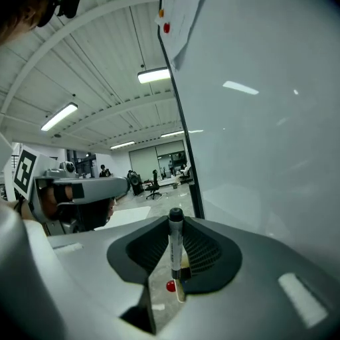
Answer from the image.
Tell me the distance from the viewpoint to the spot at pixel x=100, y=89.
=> 144 cm.
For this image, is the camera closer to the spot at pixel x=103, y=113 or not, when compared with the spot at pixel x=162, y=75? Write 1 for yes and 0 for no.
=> 0
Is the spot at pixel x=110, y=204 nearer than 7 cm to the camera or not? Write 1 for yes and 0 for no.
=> 0
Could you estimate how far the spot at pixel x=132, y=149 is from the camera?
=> 410 cm.
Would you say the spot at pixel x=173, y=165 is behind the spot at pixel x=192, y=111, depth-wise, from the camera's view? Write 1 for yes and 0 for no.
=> 1
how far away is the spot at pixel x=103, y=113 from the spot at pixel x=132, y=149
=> 207 cm.
